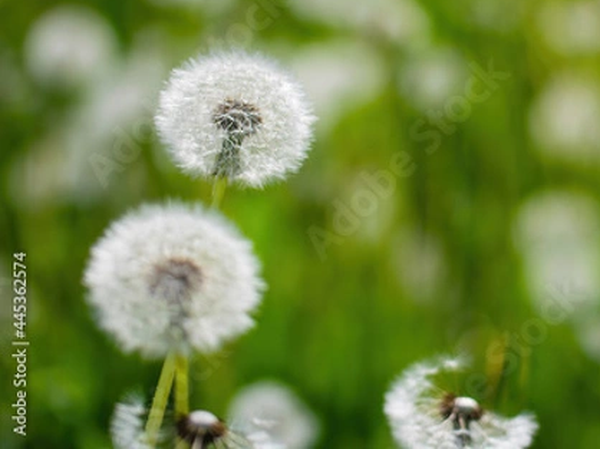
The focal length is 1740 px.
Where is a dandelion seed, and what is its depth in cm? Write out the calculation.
Position in the image: (172, 280)
Edge pixels: (85, 277), (261, 283)
Apparent span = √((261 - 85)² + (283 - 277)²) = 176 px
Real span ≈ 4.5 cm
Distance from the camera = focal length × real span / apparent span = 1740 × 4.5 / 176 = 44.5 cm
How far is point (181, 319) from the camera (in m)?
0.436
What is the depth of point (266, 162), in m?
0.478
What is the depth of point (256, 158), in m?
0.477
